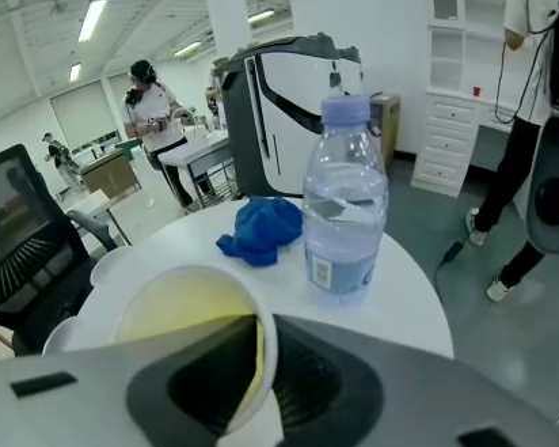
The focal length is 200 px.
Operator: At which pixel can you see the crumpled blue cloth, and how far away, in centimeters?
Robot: (259, 228), 27 cm
